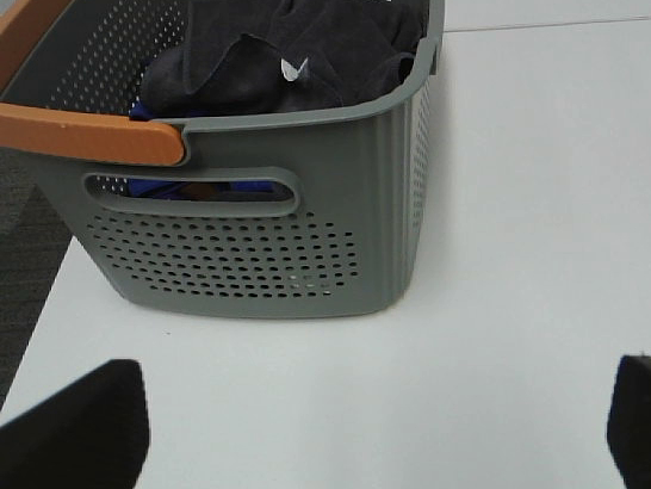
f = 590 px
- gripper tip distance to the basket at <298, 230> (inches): 9
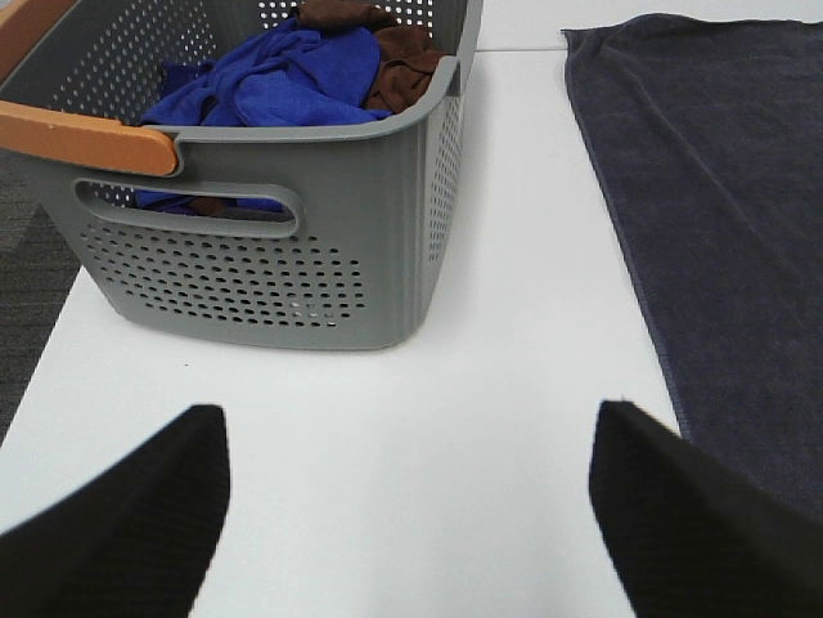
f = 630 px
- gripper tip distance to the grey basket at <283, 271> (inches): 10
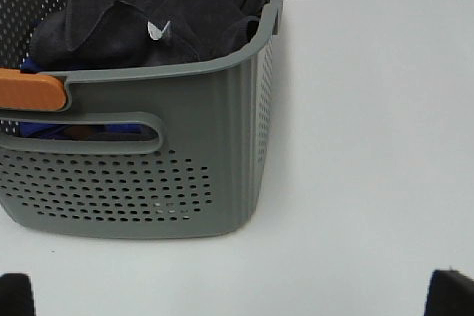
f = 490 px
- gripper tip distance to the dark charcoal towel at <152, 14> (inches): 16
